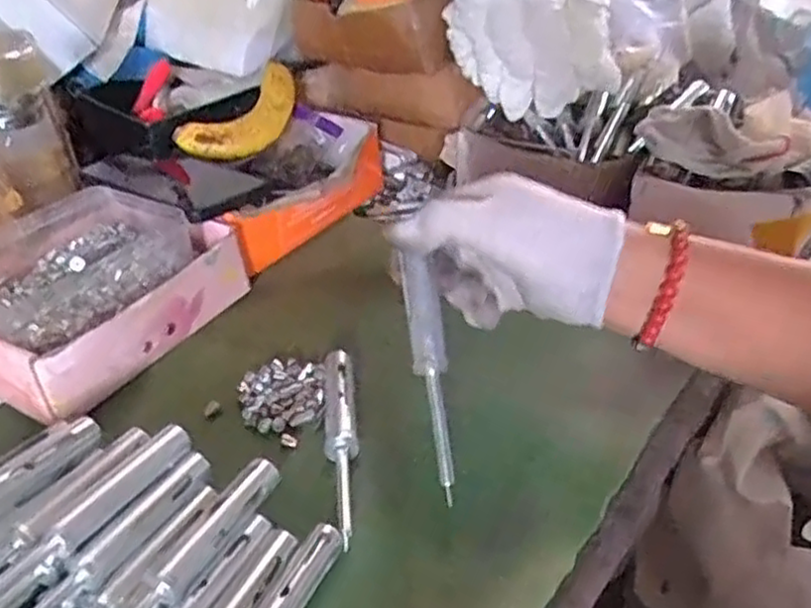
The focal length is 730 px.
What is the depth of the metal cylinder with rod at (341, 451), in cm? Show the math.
Endpoints: (339, 349), (344, 551)
Real span ≈ 11.5 cm
Span in pixels = √((344 − 339)² + (551 − 349)²) = 202 px
Depth = focal length × real span / span in pixels = 730 × 11.5 / 202 = 41.6 cm
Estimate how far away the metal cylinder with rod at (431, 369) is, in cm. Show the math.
Endpoints: (415, 252), (452, 506)
Real span ≈ 13.2 cm
Span in pixels = √((452 − 415)² + (506 − 252)²) = 257 px
Depth = focal length × real span / span in pixels = 730 × 13.2 / 257 = 37.5 cm
